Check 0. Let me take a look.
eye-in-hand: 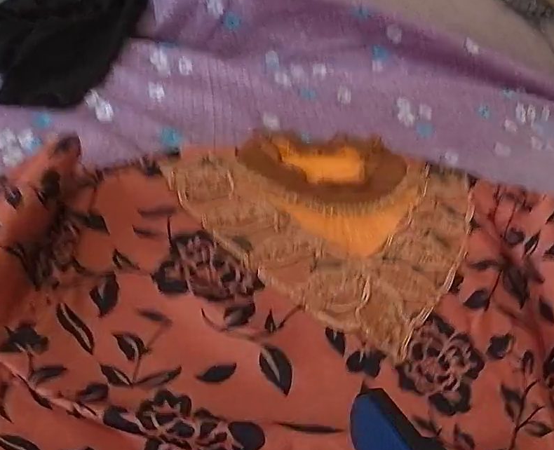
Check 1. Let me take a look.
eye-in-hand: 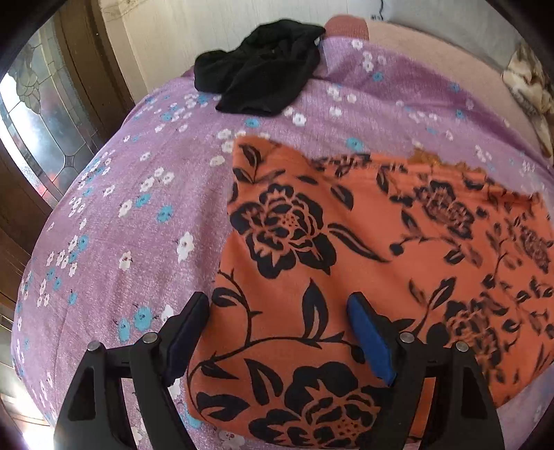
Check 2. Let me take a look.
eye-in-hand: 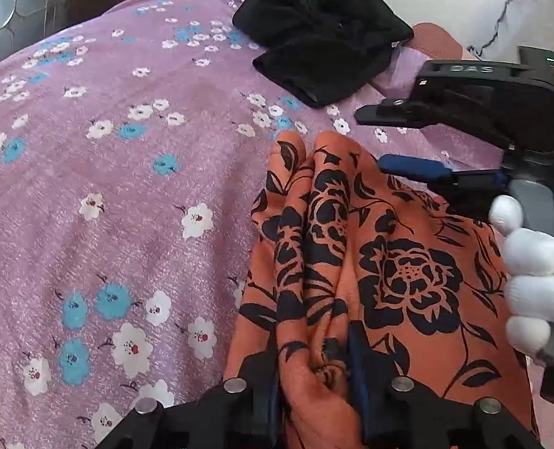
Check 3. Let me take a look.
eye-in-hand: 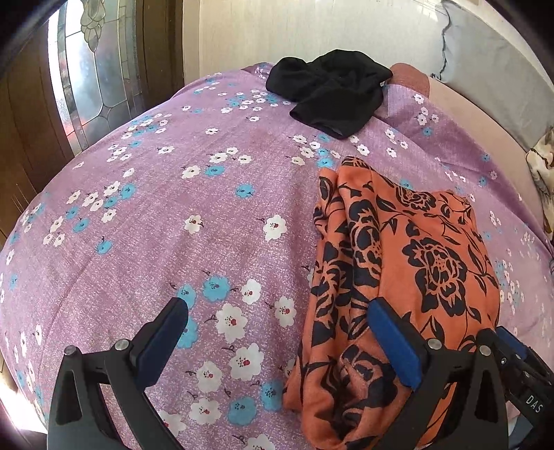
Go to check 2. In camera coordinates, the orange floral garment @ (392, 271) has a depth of 0.15m.
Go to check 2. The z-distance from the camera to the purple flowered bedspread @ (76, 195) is 0.16m.
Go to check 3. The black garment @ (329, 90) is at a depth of 0.32m.
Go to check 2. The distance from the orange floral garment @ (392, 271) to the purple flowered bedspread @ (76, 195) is 0.20m.
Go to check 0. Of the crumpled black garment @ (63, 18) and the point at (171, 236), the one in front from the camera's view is the point at (171, 236).
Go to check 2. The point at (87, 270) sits 0.14m from the camera.
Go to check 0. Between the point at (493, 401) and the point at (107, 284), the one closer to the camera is the point at (493, 401).
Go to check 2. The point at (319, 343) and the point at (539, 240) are 0.10m apart.
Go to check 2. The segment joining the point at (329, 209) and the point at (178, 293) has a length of 0.09m.
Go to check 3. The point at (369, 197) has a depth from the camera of 0.16m.
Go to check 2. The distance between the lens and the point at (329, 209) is 0.15m.
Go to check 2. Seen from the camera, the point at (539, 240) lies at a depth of 0.08m.
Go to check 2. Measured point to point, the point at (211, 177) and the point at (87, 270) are 0.11m apart.
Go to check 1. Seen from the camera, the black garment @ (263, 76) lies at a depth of 0.29m.
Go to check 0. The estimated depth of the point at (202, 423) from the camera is 0.20m.
